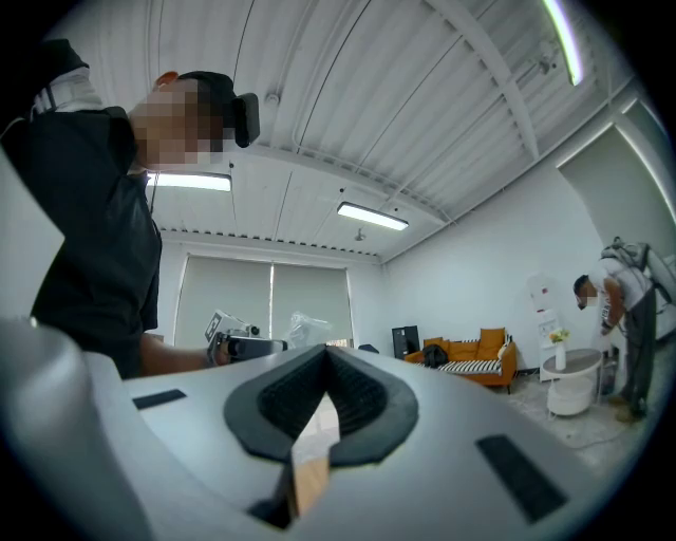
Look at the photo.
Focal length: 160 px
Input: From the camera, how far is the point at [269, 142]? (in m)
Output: 1.327
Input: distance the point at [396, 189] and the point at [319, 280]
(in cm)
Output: 239.7
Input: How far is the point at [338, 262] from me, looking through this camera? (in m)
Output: 3.820
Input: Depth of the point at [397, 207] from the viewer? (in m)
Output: 2.437
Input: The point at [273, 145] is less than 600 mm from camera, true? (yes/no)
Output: no
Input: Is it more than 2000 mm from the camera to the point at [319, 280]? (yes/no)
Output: yes
